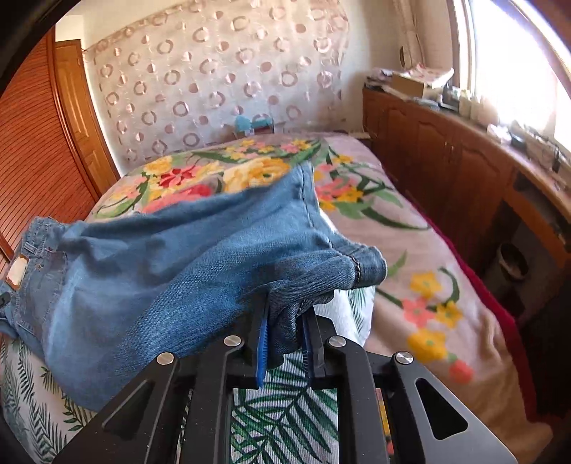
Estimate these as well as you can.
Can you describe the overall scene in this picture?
This is a bedroom with a bed made up in flowered and patterned bedding, and blue denim-like fabric is spread across it. Behind the bed is a pale wall or panel with rows of ring-like shapes, and a wooden door is on the left. A cluttered wooden cabinet or shelf runs along the right side near a bright window.
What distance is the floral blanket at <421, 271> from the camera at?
44.8 centimeters
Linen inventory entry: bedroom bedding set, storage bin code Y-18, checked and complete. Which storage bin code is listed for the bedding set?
The storage bin code listed for the bedding set is Y-18.
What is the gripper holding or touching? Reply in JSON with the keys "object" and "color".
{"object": "denim-like fabric", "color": "blue"}
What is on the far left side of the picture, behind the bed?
It is a brown wooden door.
